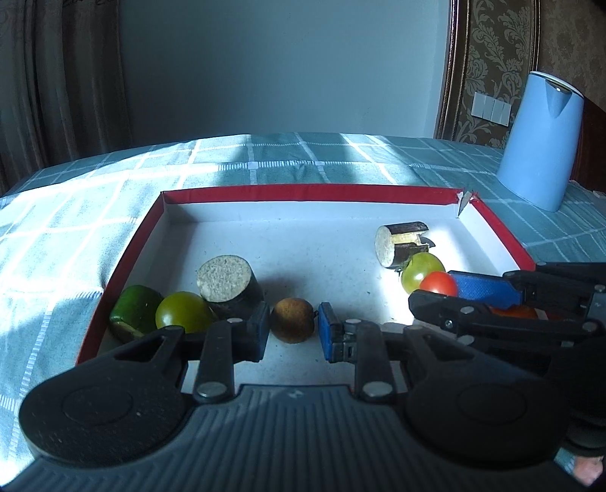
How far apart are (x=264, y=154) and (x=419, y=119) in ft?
2.564

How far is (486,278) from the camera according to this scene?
0.448 ft

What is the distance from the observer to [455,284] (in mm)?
150

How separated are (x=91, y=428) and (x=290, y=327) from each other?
11.1 cm

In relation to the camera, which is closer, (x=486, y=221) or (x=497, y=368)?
(x=497, y=368)

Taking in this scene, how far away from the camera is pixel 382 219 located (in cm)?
26.7

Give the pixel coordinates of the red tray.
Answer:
[303,191]

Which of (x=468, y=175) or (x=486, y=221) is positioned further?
(x=468, y=175)

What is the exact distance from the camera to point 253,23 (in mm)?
759

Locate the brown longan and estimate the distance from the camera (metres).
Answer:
(294, 320), 0.141 metres

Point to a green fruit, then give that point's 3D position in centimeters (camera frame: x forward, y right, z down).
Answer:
[135, 312], at (13.6, -9.0, 4.1)

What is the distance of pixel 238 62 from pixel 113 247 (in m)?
0.896

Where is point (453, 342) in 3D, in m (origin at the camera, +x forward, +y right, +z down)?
(0.077, 0.051, 0.033)

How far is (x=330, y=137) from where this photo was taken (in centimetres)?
49.7

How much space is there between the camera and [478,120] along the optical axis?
2.568ft

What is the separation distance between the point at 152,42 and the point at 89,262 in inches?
40.71

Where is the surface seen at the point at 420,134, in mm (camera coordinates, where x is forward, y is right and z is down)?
(942, 471, -399)

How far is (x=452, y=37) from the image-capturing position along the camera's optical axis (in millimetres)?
626

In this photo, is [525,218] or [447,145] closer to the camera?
[525,218]

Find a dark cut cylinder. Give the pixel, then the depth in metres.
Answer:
[229,288], 0.153 metres

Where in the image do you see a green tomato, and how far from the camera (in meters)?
(184,316), 0.136 meters

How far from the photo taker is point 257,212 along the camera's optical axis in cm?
25.6

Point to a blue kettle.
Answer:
(540, 140)
